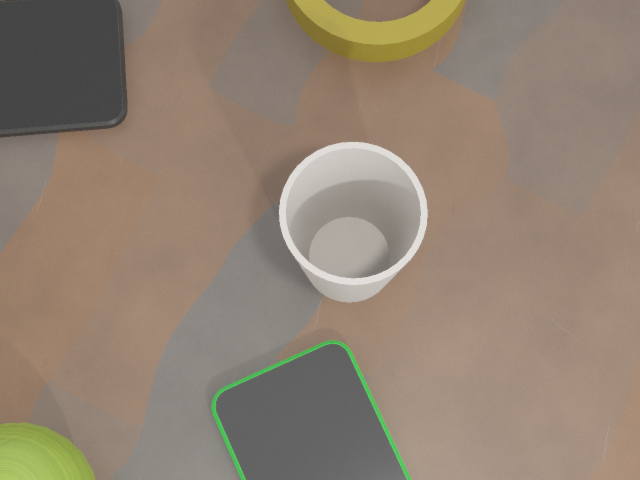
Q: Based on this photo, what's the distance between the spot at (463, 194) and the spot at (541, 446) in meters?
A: 0.134 metres.
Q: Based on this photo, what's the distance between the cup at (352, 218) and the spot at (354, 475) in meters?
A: 0.131 metres.
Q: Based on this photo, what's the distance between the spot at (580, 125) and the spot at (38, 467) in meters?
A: 0.326 metres.
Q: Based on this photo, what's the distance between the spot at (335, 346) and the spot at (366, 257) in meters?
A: 0.049 metres.
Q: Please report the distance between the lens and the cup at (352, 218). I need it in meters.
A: 0.701 metres.
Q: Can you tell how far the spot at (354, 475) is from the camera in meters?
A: 0.664 metres.
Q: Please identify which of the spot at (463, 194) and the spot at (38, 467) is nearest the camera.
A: The spot at (38, 467).
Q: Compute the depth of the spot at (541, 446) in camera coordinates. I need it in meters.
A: 0.676 metres.
